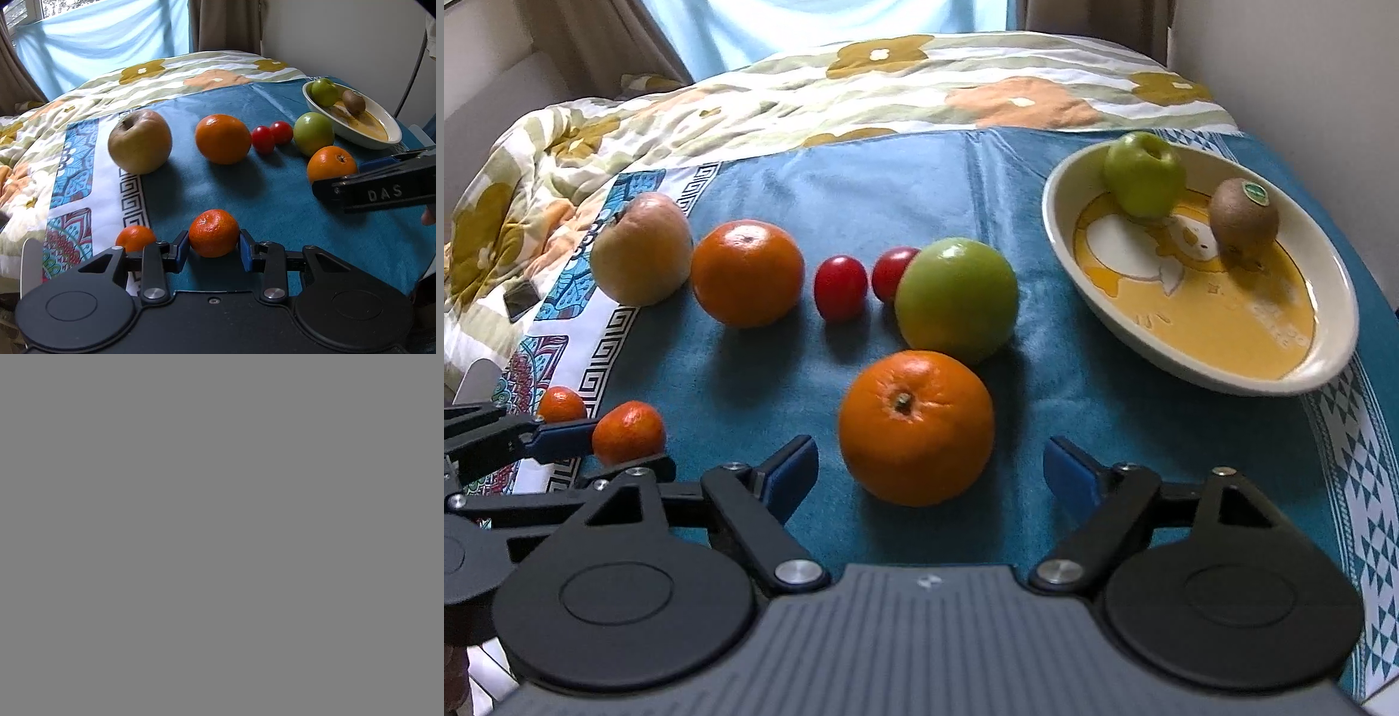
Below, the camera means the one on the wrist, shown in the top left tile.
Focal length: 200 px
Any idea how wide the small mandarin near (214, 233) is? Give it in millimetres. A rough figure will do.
About 36 mm.
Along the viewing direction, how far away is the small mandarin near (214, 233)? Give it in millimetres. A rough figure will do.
About 135 mm.
